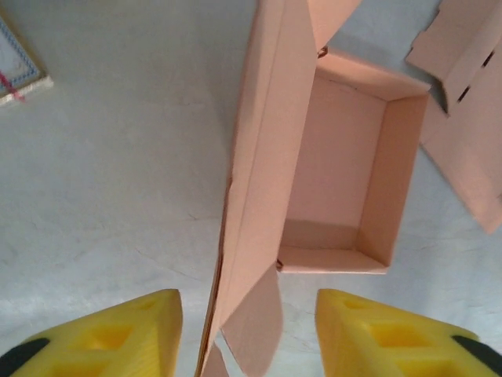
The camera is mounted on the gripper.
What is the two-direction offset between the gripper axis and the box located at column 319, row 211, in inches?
Right: 2.5 in; down: 2.5 in
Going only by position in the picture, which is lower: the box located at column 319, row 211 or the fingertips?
The fingertips
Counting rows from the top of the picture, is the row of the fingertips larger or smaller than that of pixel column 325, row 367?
Smaller
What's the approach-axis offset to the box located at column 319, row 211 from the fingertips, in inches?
6.5 in
